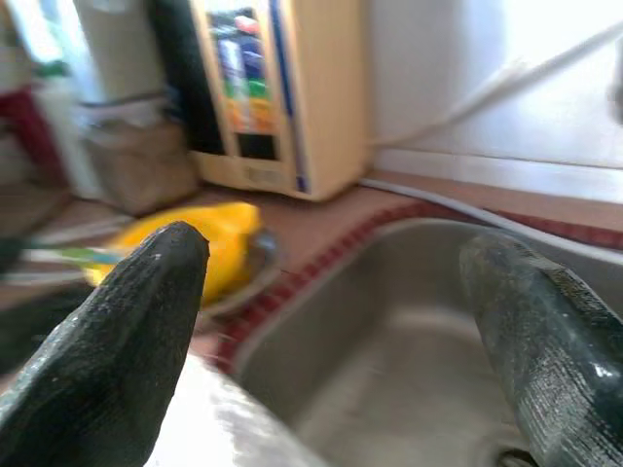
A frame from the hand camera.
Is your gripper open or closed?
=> It is open
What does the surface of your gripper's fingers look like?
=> Black, shiny and wrinkled
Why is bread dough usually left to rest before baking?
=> So that it can rise
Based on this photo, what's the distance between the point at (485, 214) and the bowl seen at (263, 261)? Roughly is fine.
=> ~0.24 m
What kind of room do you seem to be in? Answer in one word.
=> Kitchen
